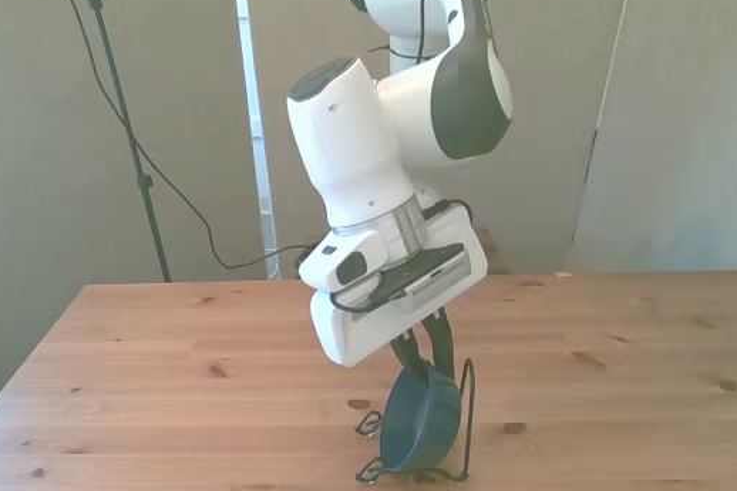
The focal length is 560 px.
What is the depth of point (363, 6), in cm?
82.5
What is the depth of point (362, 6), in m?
0.83
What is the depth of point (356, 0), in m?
0.82
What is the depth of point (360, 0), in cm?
81.4
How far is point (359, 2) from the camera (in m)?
0.82
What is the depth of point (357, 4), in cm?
82.6
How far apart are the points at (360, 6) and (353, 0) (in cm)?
1.3
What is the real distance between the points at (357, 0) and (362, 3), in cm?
0.7
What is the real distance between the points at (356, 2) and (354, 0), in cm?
0.3
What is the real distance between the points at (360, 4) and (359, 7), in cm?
1.0
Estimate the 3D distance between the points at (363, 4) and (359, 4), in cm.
0.8
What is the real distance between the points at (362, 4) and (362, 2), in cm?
0.7
